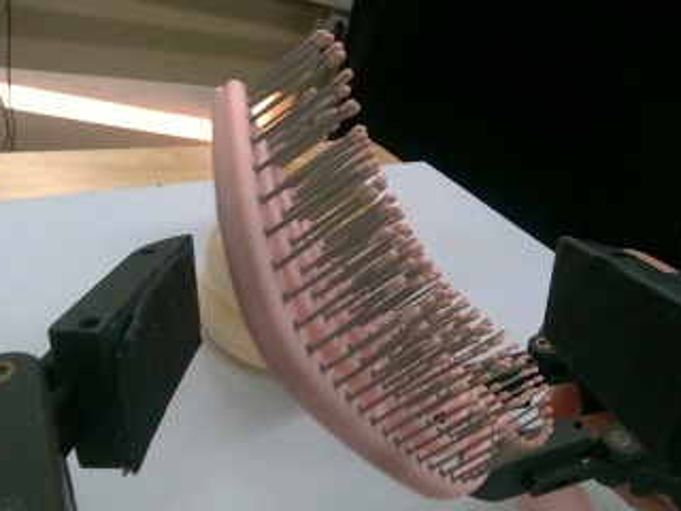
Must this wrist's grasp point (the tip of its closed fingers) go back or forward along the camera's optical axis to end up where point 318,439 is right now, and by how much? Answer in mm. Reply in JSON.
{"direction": "forward", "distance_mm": 140}

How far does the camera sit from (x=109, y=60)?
1.37 m

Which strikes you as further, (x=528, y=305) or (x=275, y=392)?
(x=528, y=305)

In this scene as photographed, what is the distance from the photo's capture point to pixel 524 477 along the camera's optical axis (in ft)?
0.48

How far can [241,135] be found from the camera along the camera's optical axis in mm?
83

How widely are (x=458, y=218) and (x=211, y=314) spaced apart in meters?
0.36

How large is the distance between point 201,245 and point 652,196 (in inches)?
38.51

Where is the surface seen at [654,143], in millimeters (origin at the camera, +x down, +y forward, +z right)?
(-226, 947, 634)

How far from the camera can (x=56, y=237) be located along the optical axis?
30.3 cm

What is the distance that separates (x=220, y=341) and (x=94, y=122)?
176.4cm

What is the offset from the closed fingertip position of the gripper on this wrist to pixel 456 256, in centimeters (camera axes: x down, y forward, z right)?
(-0.6, 35.9, 11.1)

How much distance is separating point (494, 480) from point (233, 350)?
0.542 feet

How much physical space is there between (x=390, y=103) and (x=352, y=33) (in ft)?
0.88

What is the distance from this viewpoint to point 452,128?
1.25 m

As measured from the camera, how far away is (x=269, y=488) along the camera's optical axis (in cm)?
22.3

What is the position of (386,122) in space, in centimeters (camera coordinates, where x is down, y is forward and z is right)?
(-40.4, 140.7, 13.8)

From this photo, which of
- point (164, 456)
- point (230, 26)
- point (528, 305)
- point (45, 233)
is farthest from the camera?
point (230, 26)

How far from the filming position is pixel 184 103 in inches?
74.81

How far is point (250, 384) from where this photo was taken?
10.49 inches

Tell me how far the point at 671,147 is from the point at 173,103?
1681 mm

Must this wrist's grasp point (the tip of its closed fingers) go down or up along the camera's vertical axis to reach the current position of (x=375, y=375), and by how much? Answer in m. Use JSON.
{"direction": "down", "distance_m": 0.018}

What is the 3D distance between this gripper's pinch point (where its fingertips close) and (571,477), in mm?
97

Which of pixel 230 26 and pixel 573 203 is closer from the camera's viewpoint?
pixel 573 203

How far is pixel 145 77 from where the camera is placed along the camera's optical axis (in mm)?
1463

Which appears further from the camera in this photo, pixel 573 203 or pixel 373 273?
pixel 573 203

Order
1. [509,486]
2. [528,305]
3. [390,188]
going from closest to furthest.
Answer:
1. [509,486]
2. [528,305]
3. [390,188]

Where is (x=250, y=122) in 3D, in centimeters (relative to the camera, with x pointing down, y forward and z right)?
(-2.5, 8.6, -1.7)
